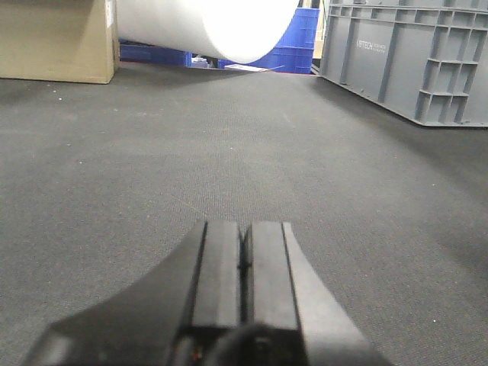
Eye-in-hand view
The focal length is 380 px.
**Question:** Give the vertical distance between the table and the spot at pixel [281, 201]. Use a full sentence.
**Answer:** Measured up from the table, the spot at pixel [281, 201] is at 0 millimetres.

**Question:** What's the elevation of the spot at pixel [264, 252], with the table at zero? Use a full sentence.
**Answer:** Measured up from the table, the spot at pixel [264, 252] is at 155 millimetres.

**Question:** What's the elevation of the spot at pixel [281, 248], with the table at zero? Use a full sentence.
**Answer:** The spot at pixel [281, 248] is 155 millimetres above the table.

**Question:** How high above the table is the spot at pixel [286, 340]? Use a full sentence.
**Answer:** Measured up from the table, the spot at pixel [286, 340] is at 158 millimetres.

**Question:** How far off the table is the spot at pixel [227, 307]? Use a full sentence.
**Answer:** Measured up from the table, the spot at pixel [227, 307] is at 156 millimetres.

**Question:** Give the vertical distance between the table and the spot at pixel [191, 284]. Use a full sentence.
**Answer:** Measured up from the table, the spot at pixel [191, 284] is at 157 millimetres.

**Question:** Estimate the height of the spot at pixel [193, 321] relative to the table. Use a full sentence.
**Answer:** Relative to the table, the height of the spot at pixel [193, 321] is 157 millimetres.

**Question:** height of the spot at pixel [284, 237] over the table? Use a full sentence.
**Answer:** Relative to the table, the height of the spot at pixel [284, 237] is 155 millimetres.

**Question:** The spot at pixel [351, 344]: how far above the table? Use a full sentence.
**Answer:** The spot at pixel [351, 344] is 159 millimetres above the table.

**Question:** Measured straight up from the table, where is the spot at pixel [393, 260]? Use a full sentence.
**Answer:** The spot at pixel [393, 260] is 0 millimetres above the table.

